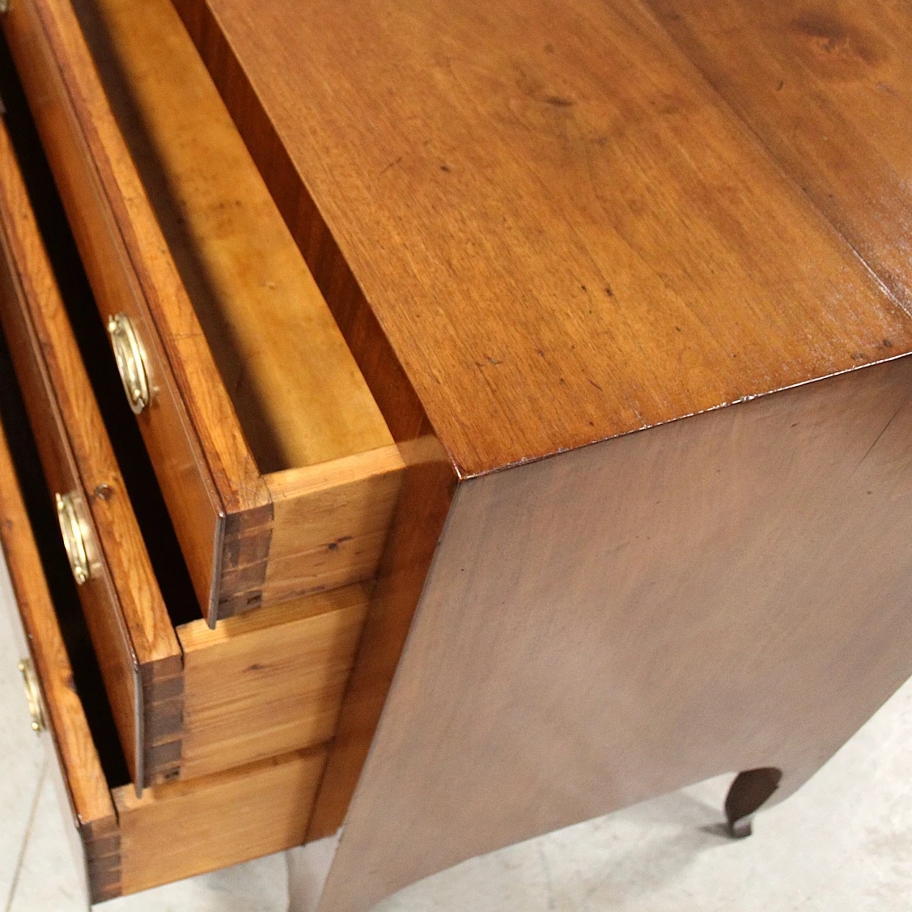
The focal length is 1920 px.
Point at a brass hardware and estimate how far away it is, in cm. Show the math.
Pixel: (130, 361)
Edge pixels: (117, 312), (142, 411)
Apparent size = √((142 - 117)² + (411 - 312)²) = 102 px
Real size ≈ 6.5 cm
Distance = focal length · real size / apparent size = 1920 · 6.5 / 102 = 122.4 cm
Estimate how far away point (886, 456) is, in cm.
116.8
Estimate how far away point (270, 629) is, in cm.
119.0
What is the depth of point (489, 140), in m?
1.195
